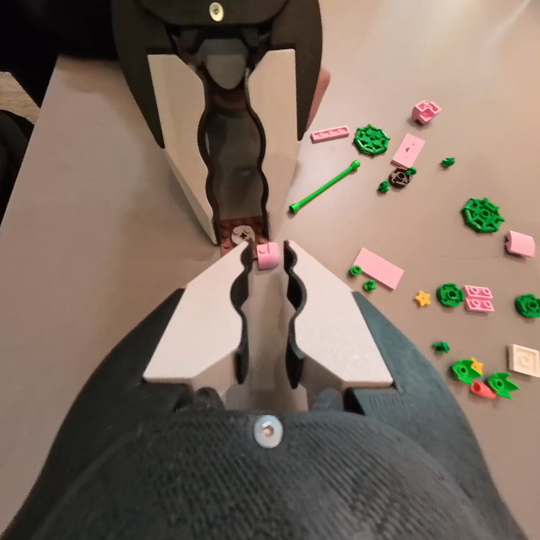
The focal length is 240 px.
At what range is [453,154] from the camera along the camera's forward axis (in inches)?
7.91

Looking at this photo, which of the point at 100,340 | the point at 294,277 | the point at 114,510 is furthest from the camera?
the point at 100,340

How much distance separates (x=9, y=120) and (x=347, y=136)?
1.019 ft

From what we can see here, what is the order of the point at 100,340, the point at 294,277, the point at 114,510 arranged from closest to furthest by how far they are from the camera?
the point at 114,510 → the point at 294,277 → the point at 100,340

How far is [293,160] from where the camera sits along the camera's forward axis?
14.0 cm

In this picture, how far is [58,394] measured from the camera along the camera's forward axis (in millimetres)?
144

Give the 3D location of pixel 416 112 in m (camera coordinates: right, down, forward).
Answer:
(0.125, -0.135, 0.202)

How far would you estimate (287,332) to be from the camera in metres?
0.158

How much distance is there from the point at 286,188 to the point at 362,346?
107 mm

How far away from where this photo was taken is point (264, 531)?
1.55 inches

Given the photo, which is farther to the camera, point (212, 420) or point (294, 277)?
point (294, 277)

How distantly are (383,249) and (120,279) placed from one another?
7.26 inches

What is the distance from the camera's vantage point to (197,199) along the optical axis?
0.146m

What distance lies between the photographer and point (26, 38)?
8.36 inches

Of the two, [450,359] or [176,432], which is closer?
[176,432]

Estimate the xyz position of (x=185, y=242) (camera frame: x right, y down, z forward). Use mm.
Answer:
(-60, -21, 172)

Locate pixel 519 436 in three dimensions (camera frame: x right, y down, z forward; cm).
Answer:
(15.0, 9.9, 14.8)

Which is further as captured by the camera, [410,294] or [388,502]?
[410,294]

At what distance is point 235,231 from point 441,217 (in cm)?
15.7

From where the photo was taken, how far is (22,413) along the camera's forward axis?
0.141 metres

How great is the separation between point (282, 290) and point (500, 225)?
0.578 ft

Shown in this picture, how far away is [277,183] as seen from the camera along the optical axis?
0.145 metres

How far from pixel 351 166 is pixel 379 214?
0.043 m
